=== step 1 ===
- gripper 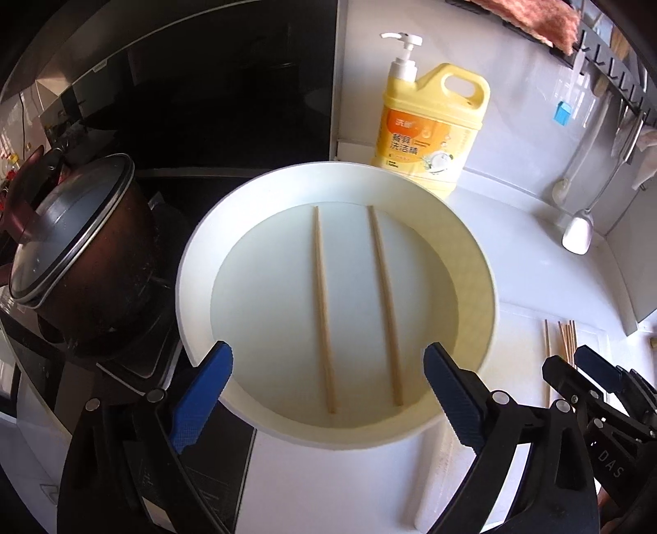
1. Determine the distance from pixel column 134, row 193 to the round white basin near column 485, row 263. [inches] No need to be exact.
13
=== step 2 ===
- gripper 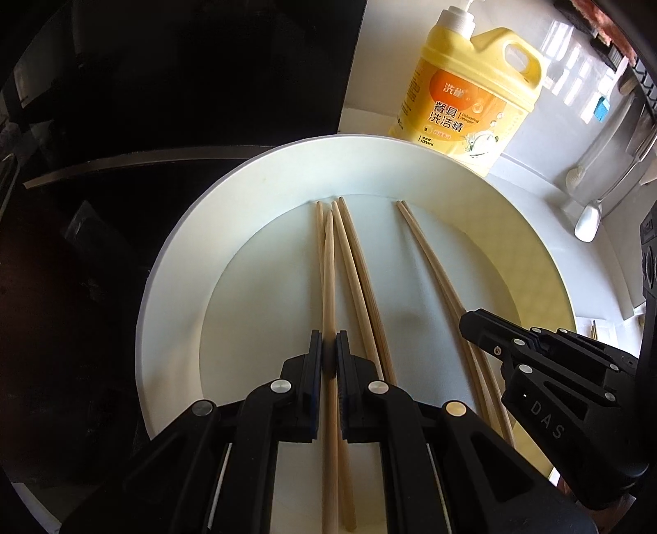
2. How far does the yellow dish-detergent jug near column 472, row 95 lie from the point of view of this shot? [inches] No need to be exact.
6
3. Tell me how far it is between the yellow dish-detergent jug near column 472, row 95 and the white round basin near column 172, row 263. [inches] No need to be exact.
11
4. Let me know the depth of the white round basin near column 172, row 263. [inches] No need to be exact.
4
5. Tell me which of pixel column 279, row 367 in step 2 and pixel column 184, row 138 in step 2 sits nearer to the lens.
pixel column 279, row 367 in step 2
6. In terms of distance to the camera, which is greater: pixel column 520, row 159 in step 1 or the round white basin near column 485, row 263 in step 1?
pixel column 520, row 159 in step 1
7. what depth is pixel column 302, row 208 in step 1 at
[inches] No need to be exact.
12
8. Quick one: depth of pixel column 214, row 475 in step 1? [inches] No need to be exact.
6
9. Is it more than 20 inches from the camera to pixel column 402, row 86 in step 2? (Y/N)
N
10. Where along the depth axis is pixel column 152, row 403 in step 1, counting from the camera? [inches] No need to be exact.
2
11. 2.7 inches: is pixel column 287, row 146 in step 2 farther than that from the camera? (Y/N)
Y
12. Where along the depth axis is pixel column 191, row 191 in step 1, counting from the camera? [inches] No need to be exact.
15
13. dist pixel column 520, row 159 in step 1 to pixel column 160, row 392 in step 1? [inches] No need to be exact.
21
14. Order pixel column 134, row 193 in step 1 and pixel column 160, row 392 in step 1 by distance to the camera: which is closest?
pixel column 160, row 392 in step 1
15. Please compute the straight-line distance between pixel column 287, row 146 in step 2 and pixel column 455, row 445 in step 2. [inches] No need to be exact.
7
